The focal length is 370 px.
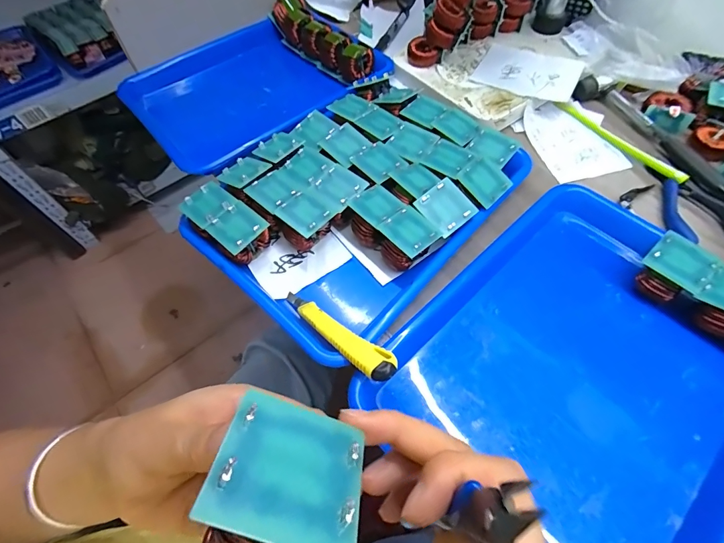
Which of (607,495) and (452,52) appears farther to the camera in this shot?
(452,52)

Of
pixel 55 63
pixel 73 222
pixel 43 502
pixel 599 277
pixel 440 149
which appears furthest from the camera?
pixel 73 222

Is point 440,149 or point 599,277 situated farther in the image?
point 440,149

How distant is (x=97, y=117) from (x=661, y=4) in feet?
5.023

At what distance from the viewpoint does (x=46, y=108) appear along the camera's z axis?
3.416 ft

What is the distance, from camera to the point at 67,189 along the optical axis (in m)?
1.220

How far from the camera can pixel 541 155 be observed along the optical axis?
0.473m

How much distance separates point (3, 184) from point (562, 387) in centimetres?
148.7

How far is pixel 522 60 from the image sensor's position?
1.730 feet

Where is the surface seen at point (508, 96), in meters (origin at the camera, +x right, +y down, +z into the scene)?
(0.192, -0.230, 0.490)

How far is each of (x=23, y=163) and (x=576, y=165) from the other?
1.452 meters

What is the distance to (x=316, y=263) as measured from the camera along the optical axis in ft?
1.285

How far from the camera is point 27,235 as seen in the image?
1244mm

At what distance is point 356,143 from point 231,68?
0.333 metres

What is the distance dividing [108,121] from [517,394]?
1549 millimetres

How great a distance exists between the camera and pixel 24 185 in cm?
113.7

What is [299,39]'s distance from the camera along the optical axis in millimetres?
587

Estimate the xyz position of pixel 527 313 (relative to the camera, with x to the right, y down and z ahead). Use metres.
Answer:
(0.157, 0.040, 0.355)

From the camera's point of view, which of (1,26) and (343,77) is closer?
(343,77)

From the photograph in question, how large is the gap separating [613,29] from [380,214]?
44.0 centimetres

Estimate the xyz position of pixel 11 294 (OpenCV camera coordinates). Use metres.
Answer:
(-1.266, 0.083, 1.348)

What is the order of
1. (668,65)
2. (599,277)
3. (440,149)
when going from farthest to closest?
(668,65), (440,149), (599,277)

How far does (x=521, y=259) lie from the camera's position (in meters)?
0.380
